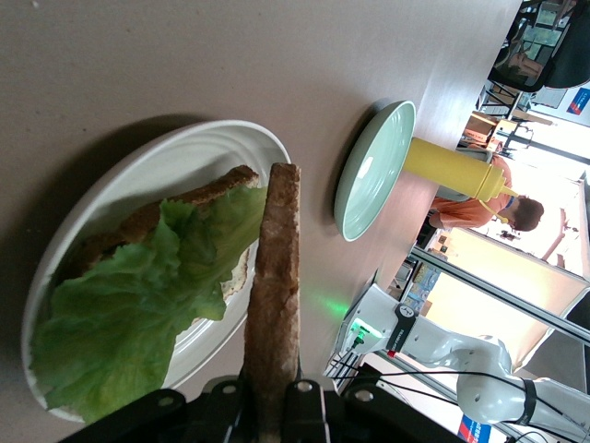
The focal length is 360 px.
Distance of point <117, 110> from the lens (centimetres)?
The distance between the lens and point <117, 110> is 16.2 centimetres.
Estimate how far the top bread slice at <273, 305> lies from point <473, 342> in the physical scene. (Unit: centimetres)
The direct distance between point <473, 342> and the top bread slice at <273, 305> works out to 91.6 centimetres.
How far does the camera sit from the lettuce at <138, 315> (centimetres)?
The lettuce at <138, 315> is at a depth of 17.9 centimetres.
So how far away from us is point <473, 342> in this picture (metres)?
Point <473, 342> lies at roughly 0.884 metres from the camera.
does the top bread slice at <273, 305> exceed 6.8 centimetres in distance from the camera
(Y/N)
Y.
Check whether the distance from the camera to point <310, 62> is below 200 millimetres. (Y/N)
N.
